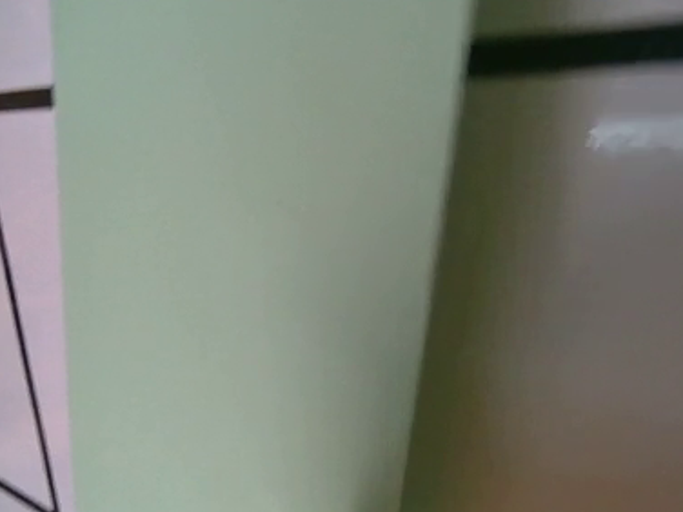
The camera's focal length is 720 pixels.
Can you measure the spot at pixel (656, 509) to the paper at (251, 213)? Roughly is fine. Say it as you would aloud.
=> seven centimetres
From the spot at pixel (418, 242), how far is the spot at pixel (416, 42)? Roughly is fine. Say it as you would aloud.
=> two centimetres
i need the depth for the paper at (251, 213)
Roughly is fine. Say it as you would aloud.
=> ten centimetres
